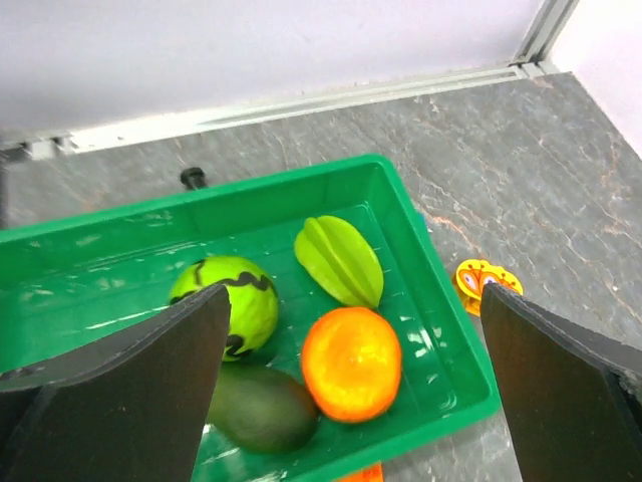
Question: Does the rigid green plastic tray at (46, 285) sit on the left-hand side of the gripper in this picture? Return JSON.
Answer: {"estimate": true}

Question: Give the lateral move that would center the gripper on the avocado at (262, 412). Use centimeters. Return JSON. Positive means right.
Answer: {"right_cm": -6.5}

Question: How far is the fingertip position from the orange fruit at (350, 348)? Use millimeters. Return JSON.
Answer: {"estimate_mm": 178}

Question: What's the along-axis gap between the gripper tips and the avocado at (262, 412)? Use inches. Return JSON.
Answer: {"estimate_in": 0.6}

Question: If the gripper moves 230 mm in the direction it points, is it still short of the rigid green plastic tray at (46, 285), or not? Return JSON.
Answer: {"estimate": false}

